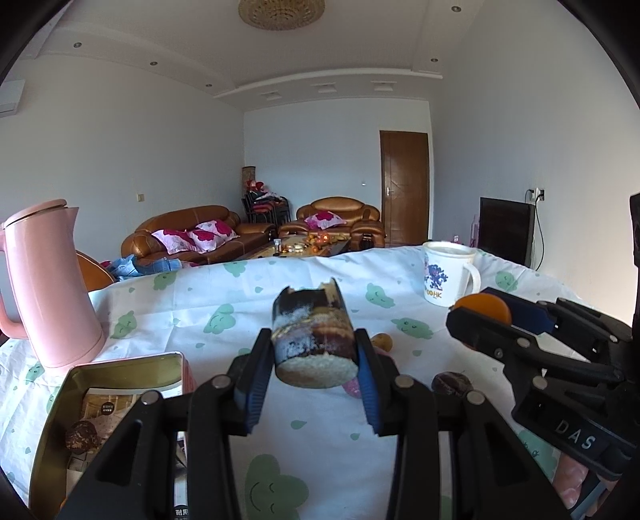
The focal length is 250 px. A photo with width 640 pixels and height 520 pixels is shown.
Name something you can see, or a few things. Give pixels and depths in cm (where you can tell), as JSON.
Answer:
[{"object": "cloud-print tablecloth", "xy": [240, 296], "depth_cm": 39.0}, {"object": "open tin box", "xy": [120, 364], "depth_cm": 18.2}, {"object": "pink fruit", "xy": [352, 387]}]

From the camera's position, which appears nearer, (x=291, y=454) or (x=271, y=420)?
(x=291, y=454)

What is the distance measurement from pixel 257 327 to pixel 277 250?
5.552 ft

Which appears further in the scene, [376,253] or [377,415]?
[376,253]

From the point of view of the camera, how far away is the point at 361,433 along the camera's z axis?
168mm

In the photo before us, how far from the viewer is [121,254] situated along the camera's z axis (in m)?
2.035

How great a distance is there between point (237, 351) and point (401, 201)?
4.289 meters

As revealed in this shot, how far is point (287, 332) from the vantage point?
9.9 centimetres

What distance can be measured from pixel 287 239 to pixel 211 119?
2.753 metres

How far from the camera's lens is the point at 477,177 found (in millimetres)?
2067

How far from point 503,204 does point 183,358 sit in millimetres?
1875

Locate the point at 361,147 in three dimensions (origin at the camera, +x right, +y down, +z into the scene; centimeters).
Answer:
(85.1, -222.9, 384.0)

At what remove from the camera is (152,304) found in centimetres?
34.2

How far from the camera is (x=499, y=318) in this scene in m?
0.107

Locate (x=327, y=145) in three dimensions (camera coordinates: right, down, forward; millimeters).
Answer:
(257, -2303, 3951)

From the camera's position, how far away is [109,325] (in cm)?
30.3

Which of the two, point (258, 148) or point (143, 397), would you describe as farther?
point (258, 148)

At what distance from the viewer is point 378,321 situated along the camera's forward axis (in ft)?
1.117
